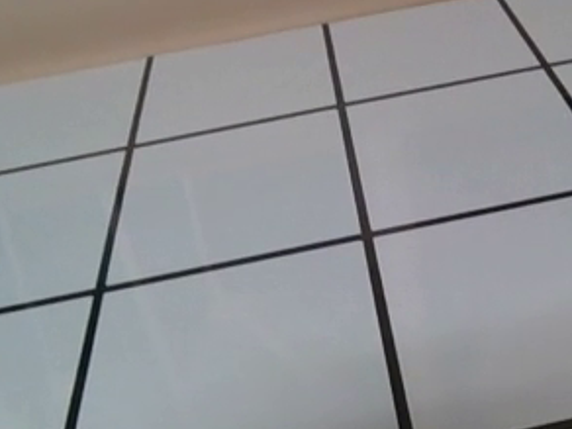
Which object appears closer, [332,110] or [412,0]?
[332,110]

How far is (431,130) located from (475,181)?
4.4cm

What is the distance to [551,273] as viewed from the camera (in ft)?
0.831

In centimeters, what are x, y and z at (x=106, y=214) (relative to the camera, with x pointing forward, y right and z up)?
(34.0, -7.3, 0.0)

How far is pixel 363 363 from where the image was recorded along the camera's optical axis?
0.241 metres

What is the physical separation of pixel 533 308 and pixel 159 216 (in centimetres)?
16.0

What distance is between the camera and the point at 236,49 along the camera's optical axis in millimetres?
446

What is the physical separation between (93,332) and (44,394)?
28 millimetres

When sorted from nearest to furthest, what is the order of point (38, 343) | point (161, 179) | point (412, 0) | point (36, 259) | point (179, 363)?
1. point (179, 363)
2. point (38, 343)
3. point (36, 259)
4. point (161, 179)
5. point (412, 0)

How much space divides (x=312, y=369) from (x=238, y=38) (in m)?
0.287

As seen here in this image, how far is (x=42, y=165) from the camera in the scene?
1.263ft

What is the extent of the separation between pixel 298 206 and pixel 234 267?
39 millimetres

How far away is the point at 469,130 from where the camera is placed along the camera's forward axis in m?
0.333

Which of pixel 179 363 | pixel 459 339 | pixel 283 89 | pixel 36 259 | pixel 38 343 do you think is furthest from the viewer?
pixel 283 89

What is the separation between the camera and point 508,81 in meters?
0.360

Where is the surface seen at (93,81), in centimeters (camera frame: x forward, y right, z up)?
(44.8, -10.3, 7.3)

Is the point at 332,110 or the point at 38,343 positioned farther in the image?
the point at 332,110

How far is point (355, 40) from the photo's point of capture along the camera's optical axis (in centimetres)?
42.7

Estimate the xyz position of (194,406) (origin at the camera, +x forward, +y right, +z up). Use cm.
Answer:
(24.4, -2.7, -5.9)

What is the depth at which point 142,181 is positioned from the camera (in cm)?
35.6

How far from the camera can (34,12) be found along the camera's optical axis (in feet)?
1.551

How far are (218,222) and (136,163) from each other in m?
0.070

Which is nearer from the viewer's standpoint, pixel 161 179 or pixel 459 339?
pixel 459 339
